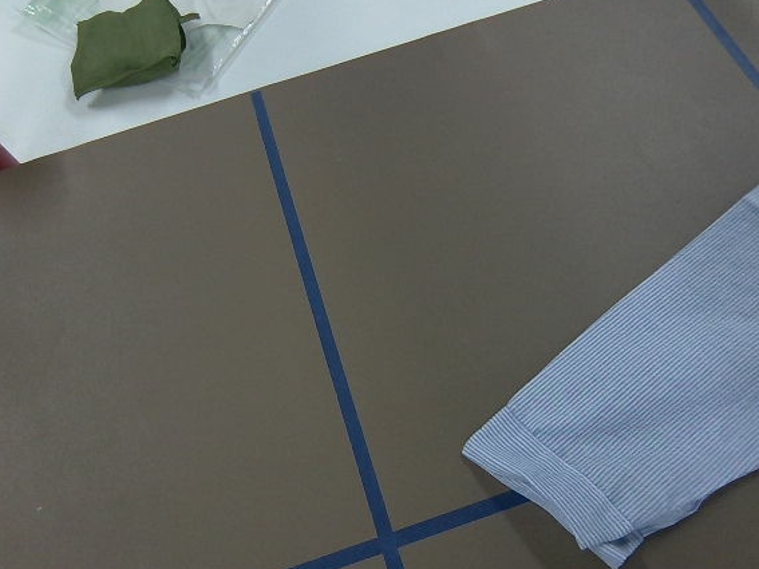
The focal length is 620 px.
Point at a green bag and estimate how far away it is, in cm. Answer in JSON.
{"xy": [131, 47], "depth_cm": 68.2}
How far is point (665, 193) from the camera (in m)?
0.48
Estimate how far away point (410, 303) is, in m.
0.46
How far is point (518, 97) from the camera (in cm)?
52.8
